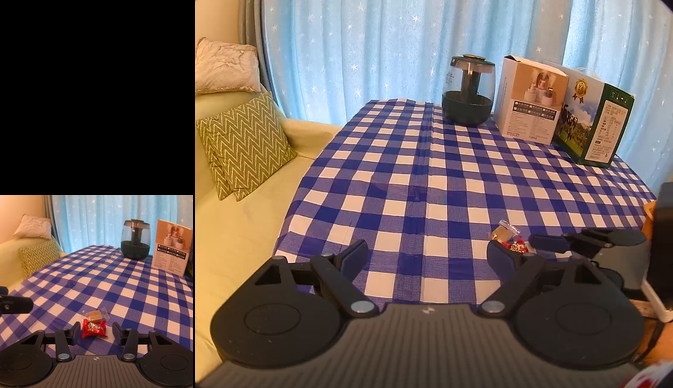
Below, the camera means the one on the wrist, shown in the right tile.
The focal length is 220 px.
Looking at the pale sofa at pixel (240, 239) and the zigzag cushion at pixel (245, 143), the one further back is the zigzag cushion.
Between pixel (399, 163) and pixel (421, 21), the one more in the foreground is pixel (399, 163).
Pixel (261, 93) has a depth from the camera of seventy-nine centimetres.
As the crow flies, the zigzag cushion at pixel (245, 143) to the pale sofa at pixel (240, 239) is forty centimetres.
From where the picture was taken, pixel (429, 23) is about sixty-two centimetres away.
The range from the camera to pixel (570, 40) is fifty-three centimetres.
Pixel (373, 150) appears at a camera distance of thirty-nine centimetres.
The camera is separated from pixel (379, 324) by five centimetres.
